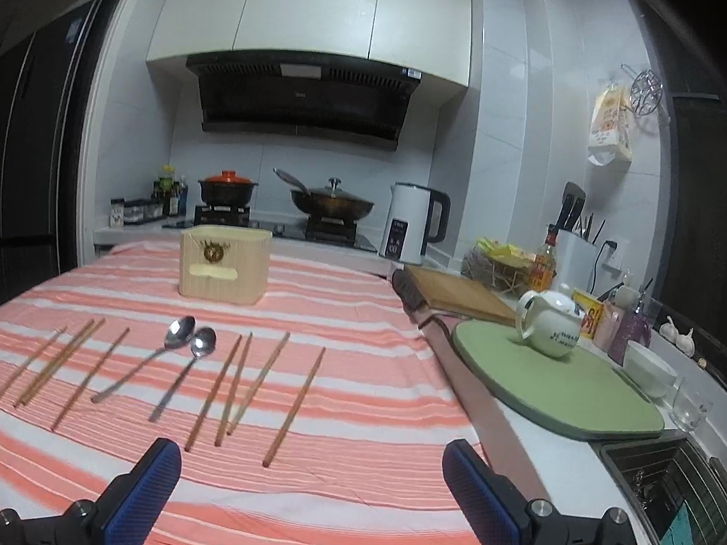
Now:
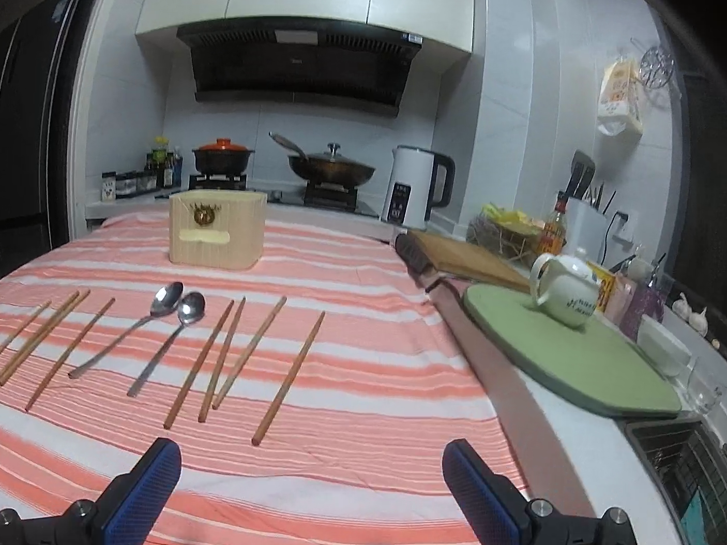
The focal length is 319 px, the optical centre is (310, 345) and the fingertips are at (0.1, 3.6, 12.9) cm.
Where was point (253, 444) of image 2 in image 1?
[263, 466]
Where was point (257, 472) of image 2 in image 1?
[267, 489]
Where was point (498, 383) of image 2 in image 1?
[481, 414]
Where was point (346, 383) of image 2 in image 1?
[344, 414]
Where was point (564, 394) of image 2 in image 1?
[542, 423]
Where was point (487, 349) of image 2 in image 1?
[473, 383]
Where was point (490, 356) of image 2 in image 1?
[475, 389]
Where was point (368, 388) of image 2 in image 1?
[365, 418]
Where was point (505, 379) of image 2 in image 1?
[487, 411]
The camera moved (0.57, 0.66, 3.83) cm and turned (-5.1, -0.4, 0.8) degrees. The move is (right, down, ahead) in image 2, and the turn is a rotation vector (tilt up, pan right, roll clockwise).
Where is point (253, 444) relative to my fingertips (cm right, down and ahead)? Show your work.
Same point in image 1: (263, 466)
Lens distortion: small
Without the rotation = (263, 466) rotated by (5.1, 0.4, -0.8) degrees = (268, 435)
Disparity in x = 268 - 253 = 15 px
Pixels from centre = 268 - 310 = -42 px
Depth = (focal length × move right - pixels from centre × move ahead) / disparity = (319 × 0.57 - (-42) × 3.83) / 15 = (181.83 - (-160.86)) / 15 = 342.69 / 15 = 22.8 cm
Right of the camera ≈ -4.3 cm
Down from the camera ≈ 7.4 cm
From the fingertips = (right, down, depth) - fingertips = (-4.3, 7.4, 22.8) - (0.1, 3.6, 12.9) = (-4.4, 3.8, 9.9) cm
Would closing now pinch that exact spot? no
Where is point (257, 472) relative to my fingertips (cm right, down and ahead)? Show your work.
Same point in image 1: (267, 489)
Lens distortion: too large to triangulate
Depth by eye ≈ 20.3 cm
Right of the camera ≈ -3.6 cm
Down from the camera ≈ 8.7 cm
From the fingertips = (right, down, depth) - fingertips = (-3.6, 8.7, 20.3) - (0.1, 3.6, 12.9) = (-3.7, 5.1, 7.4) cm
Would closing now pinch that exact spot? no
